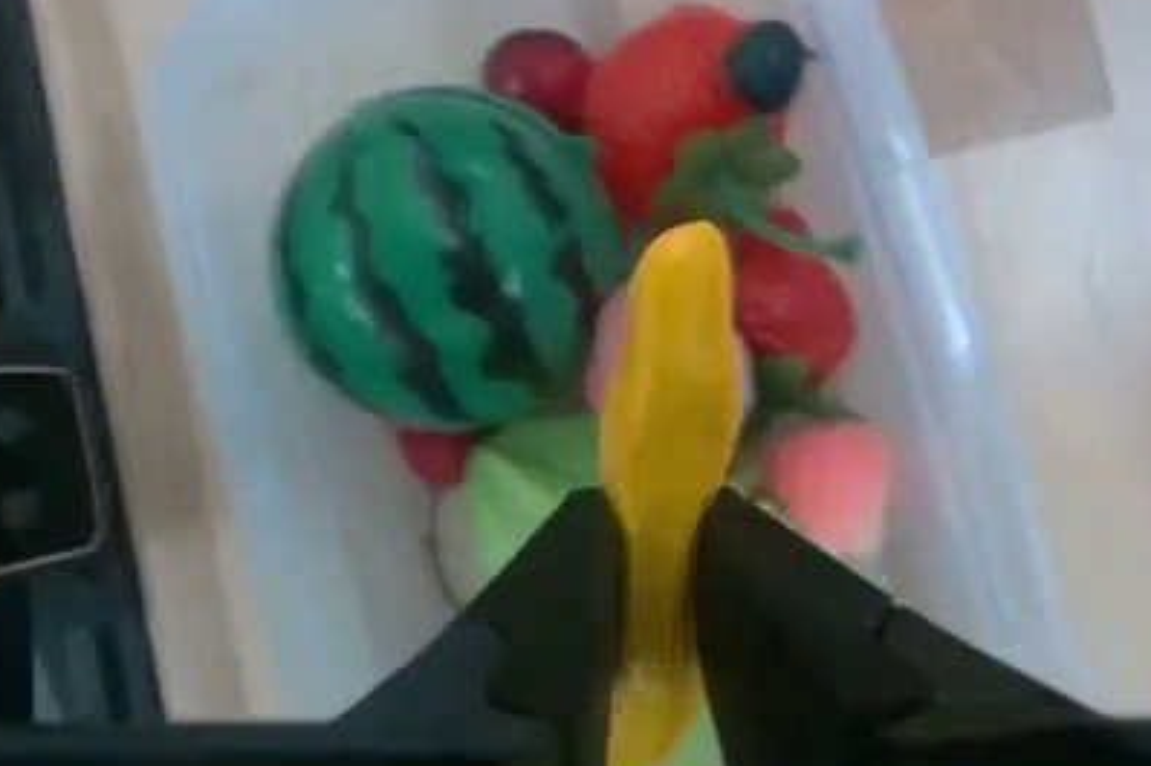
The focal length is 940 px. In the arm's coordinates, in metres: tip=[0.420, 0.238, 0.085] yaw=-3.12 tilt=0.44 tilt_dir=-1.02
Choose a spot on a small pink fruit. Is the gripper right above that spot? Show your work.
Small pink fruit: at (831, 458)
Where the gripper would land: (653, 521)
Offset right in the image ≈ 0.022 m
Offset up in the image ≈ 0.004 m
Image right, in the arm's axes = (cos(yaw), sin(yaw)) = (cos(-3.12), sin(-3.12)) = (-1.000, -0.022)
Image up, in the arm's axes = (-sin(yaw), cos(yaw)) = (0.022, -1.000)
Move = offset right × image right + offset up × image up = 0.022 × (-1.000, -0.022) + 0.004 × (0.022, -1.000) = (-0.022, -0.004) m
New position = tip + move = (0.420, 0.238) + (-0.022, -0.004) = (0.398, 0.234) m
Length of the move = √((-0.022)² + (-0.004)²) = 0.022 m
Lined up (within 0.02 m)? 0.022 ≥ 0.02, so no
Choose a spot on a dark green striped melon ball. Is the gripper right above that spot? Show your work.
Dark green striped melon ball: at (446, 235)
Where the gripper would land: (653, 521)
Offset right in the image ≈ -0.035 m
Offset up in the image ≈ 0.039 m
Image right, in the arm's axes = (cos(yaw), sin(yaw)) = (cos(-3.12), sin(-3.12)) = (-1.000, -0.022)
Image up, in the arm's axes = (-sin(yaw), cos(yaw)) = (0.022, -1.000)
Move = offset right × image right + offset up × image up = -0.035 × (-1.000, -0.022) + 0.039 × (0.022, -1.000) = (0.036, -0.038) m
New position = tip + move = (0.420, 0.238) + (0.036, -0.038) = (0.456, 0.200) m
Length of the move = √(0.036² + (-0.038)²) = 0.052 m
Lined up (within 0.02 m)? 0.052 ≥ 0.02, so no
